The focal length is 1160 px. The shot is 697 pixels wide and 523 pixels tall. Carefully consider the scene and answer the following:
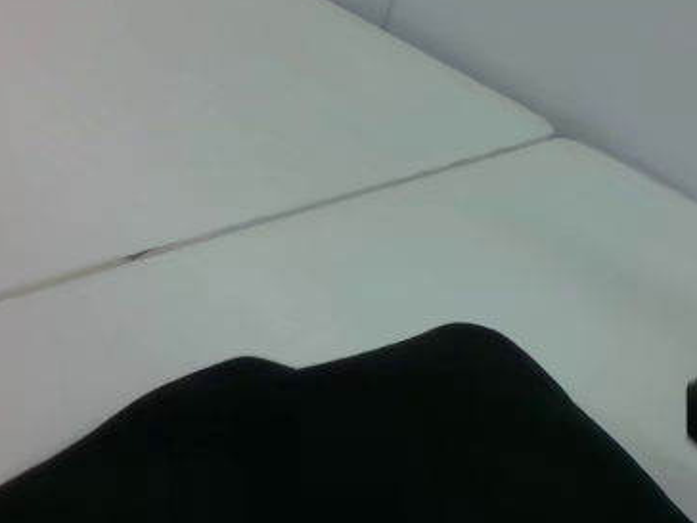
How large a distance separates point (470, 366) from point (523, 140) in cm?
37.4

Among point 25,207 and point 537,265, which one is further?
point 537,265

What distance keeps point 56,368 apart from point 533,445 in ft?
0.604

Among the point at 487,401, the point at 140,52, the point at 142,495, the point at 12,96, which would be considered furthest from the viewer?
the point at 140,52

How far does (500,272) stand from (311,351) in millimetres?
170

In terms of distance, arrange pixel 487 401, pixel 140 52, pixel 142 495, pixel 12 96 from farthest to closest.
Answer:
pixel 140 52
pixel 12 96
pixel 487 401
pixel 142 495

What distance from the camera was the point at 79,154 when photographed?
573 millimetres

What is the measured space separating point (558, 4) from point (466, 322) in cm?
41.4

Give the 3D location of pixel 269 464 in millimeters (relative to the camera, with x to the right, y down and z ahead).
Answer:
(-27, 70, 401)

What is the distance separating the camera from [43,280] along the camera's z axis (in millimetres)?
465

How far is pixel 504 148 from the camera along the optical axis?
2.648ft

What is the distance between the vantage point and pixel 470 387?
48.2cm

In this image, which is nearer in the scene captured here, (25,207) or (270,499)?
(270,499)

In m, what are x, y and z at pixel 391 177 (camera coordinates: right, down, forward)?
(0.025, -0.050, 0.689)

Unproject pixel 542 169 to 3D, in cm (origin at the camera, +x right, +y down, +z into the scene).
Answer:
(13.3, -6.3, 79.8)

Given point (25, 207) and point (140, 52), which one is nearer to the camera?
point (25, 207)

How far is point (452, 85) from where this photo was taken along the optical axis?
89.7 centimetres

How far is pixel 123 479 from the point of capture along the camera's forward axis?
37.5cm

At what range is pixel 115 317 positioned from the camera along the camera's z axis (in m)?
0.460

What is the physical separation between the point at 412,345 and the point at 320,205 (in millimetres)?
144

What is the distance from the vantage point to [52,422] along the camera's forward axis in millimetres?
391

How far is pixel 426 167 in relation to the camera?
0.722 m

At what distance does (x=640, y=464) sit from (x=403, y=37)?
0.544m
